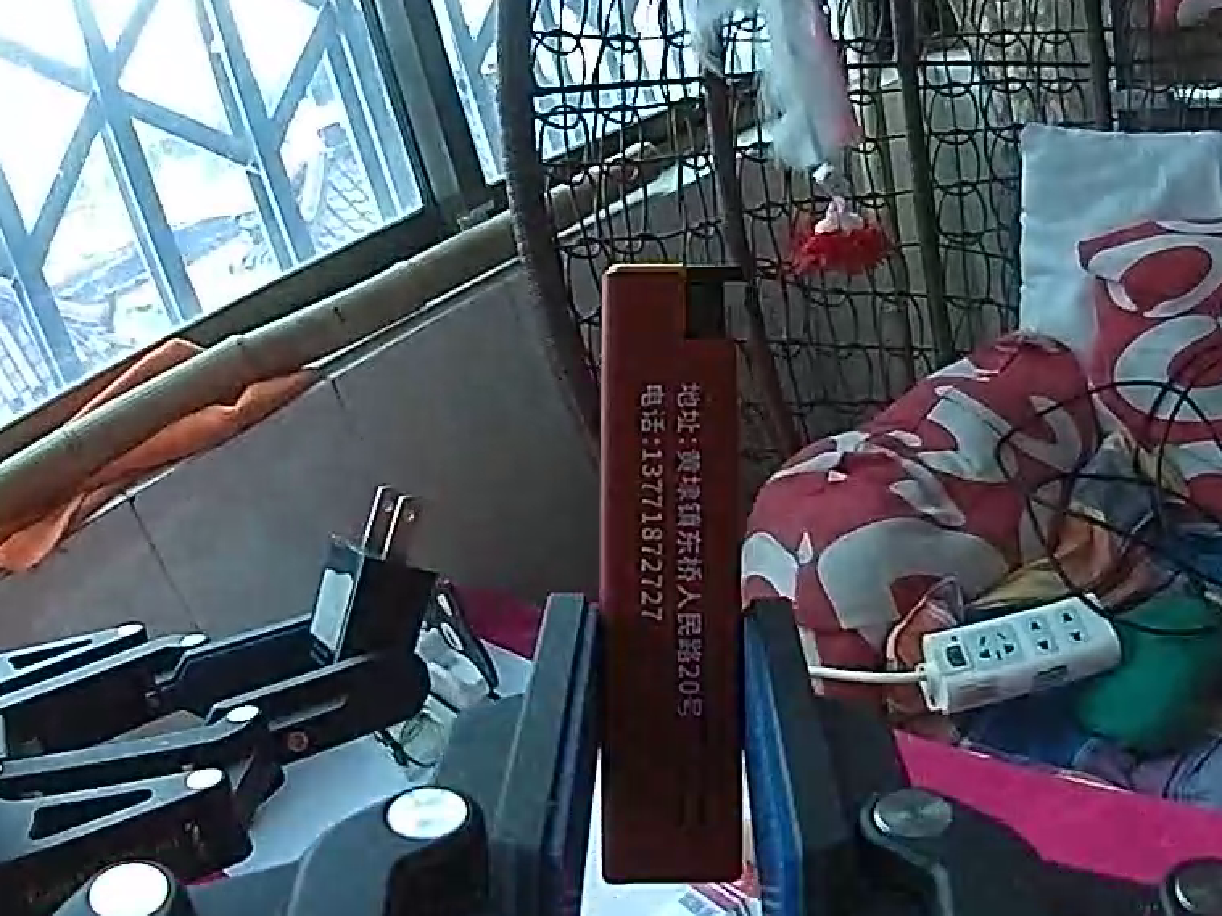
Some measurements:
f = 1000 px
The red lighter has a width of 1.6 cm.
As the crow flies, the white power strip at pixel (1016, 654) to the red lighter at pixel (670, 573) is 54.6 cm.
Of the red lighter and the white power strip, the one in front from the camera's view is the red lighter.
